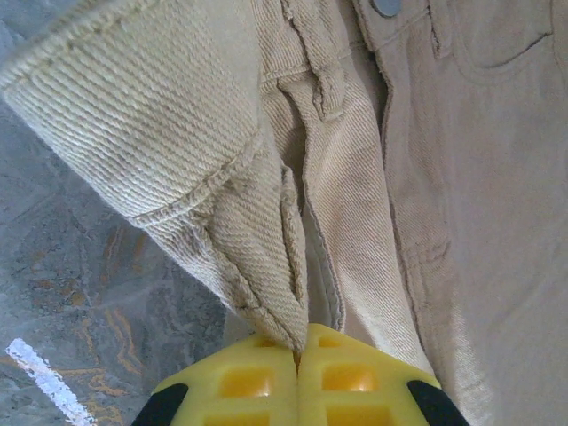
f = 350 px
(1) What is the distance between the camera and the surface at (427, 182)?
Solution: Its depth is about 7.9 in.
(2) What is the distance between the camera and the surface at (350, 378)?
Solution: Its depth is about 2.8 in.
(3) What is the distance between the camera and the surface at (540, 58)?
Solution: Its depth is about 10.1 in.
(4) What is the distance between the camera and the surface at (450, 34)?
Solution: Its depth is about 7.8 in.
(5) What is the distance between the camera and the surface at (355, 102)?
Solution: Its depth is about 6.0 in.
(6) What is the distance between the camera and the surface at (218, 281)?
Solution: Its depth is about 3.1 in.
